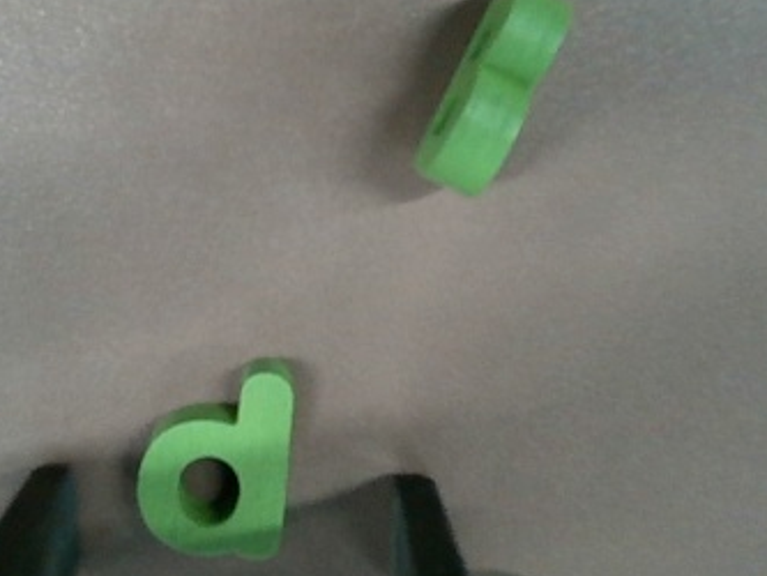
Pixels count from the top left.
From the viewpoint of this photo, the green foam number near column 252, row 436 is 14.3 cm away.
